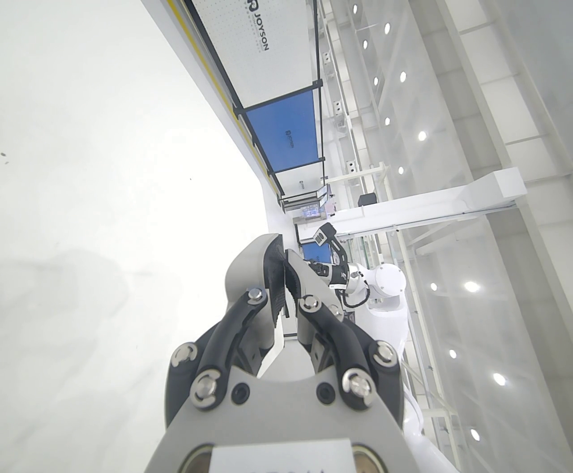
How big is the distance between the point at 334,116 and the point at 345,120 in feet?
0.95

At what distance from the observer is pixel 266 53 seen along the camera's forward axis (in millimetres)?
1708

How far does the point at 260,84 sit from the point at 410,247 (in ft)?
15.90

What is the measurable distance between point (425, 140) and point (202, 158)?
500.6 cm

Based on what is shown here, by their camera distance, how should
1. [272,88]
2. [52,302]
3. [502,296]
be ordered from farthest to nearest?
[502,296] → [272,88] → [52,302]

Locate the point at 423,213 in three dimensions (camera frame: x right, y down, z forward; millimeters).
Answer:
(2322, -586, 3318)

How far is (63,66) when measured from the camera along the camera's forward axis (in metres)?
0.16

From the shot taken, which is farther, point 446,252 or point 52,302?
point 446,252

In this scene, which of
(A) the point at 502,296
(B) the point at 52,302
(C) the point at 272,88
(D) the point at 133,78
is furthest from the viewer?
(A) the point at 502,296

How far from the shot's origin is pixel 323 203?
422.5cm

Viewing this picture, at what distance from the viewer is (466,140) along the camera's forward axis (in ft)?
10.67

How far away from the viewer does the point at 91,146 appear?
0.17m

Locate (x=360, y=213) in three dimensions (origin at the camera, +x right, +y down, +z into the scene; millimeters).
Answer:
(1501, -689, 3886)

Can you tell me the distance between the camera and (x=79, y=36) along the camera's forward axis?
0.17 meters

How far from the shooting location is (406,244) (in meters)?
5.12

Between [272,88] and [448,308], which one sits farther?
[448,308]

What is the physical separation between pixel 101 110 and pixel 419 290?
5.99m

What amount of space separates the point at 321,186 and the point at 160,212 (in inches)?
169.16

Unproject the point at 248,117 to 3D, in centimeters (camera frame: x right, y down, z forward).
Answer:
(-39.9, -153.6, 235.0)

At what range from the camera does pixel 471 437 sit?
3750mm

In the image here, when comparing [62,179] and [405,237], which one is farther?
[405,237]

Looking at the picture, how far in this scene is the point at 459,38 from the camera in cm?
273.9

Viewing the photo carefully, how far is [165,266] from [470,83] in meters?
4.57
